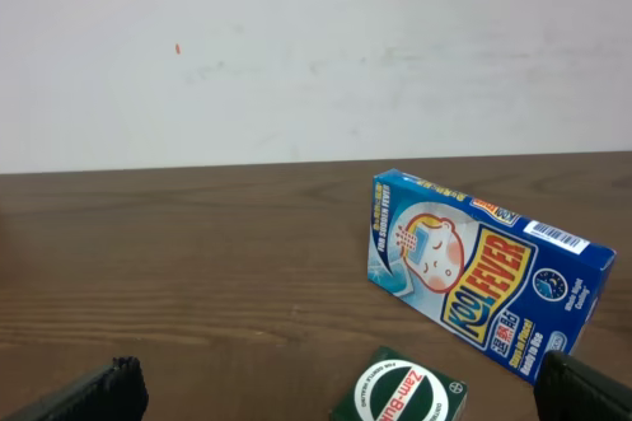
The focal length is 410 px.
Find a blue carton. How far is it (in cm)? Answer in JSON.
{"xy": [497, 274], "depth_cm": 27.5}
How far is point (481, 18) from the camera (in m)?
0.49
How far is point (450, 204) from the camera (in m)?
0.29
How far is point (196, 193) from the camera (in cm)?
54.8
